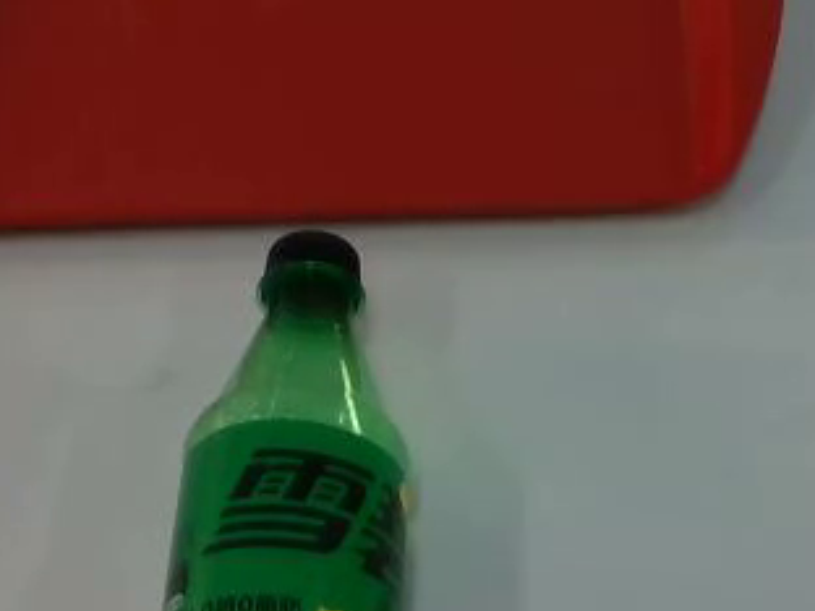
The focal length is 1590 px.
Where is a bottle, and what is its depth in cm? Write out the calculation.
Location: (283, 588)
Opposite edges: (170, 558), (398, 591)
Span in the image = √((398 - 170)² + (591 - 558)²) = 230 px
Physical span ≈ 5.6 cm
Depth = focal length × physical span / span in the image = 1590 × 5.6 / 230 = 38.7 cm
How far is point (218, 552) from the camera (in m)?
0.386
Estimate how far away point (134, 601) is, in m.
0.445
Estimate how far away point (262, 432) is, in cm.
40.8
